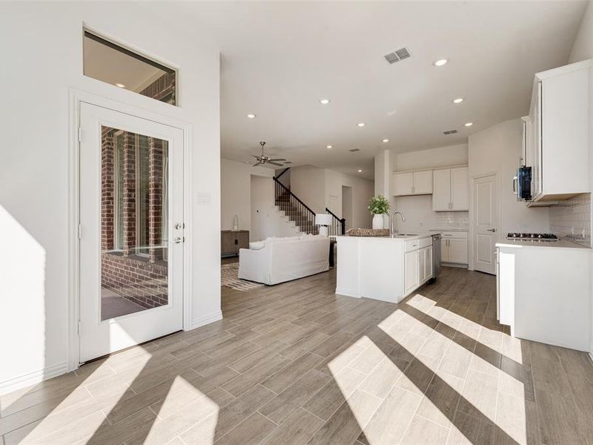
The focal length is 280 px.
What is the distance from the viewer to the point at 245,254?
5244 mm

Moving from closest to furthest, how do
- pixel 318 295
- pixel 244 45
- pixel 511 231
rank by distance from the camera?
pixel 244 45, pixel 318 295, pixel 511 231

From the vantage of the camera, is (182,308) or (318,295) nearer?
(182,308)

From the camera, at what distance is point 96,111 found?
231 centimetres

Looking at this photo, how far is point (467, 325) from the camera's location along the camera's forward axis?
9.65 ft

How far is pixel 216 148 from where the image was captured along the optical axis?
3.17 metres

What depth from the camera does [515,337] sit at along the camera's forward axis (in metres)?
2.62

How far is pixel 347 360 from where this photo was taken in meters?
2.23

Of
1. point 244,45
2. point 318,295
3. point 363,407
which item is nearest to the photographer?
point 363,407

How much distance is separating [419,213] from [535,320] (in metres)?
5.45

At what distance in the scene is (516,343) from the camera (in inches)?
98.6

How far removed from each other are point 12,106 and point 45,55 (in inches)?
17.9

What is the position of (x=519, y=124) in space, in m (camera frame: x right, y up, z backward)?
(4.35, 1.90, -5.32)

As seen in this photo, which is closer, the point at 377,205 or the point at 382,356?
the point at 382,356

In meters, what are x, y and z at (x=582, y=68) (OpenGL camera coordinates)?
(2.46, 1.32, -2.33)

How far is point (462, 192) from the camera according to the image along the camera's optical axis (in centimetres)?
677

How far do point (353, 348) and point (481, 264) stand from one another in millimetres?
5076

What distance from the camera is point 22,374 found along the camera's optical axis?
194 centimetres

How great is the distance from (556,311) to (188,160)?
12.4 ft

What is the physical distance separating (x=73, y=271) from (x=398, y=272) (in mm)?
3531

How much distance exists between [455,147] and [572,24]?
4569 millimetres

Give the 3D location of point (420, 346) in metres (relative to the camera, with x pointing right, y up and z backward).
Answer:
(1.11, -1.11, -2.47)
